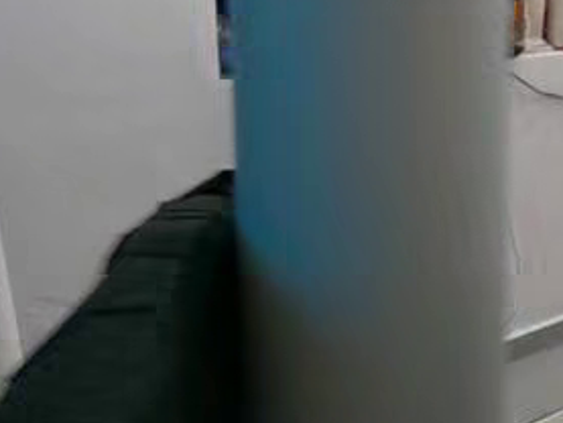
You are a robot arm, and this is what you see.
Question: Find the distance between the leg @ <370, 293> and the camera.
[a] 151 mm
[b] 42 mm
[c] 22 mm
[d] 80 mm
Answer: d

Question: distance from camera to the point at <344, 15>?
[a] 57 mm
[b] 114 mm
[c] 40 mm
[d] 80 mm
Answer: d

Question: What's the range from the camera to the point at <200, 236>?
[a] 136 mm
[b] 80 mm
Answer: b

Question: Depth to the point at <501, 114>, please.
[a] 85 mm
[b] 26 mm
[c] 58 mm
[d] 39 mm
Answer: a

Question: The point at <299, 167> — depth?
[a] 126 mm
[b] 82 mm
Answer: b

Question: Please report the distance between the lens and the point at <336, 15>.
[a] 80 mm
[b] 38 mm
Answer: a

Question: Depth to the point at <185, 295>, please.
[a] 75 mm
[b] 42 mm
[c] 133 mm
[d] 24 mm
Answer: a

